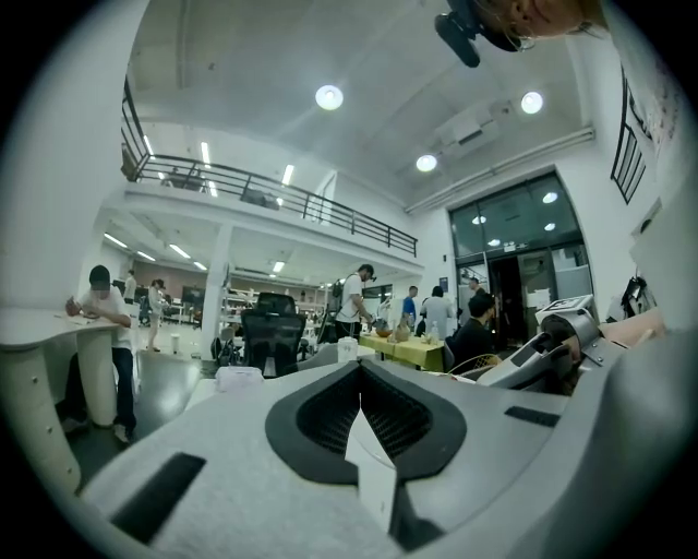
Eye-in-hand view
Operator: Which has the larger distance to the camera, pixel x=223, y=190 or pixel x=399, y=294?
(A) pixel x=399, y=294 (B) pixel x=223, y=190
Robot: A
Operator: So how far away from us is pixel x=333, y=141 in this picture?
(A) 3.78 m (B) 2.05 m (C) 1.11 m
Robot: A
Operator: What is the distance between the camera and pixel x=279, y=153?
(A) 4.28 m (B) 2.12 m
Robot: A
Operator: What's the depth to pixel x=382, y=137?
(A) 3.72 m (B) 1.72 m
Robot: A
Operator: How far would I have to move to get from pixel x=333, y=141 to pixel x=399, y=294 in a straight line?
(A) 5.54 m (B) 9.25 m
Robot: A
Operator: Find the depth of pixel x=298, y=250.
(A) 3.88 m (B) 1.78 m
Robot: A
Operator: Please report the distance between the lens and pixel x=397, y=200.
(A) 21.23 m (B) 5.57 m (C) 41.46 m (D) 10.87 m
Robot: B
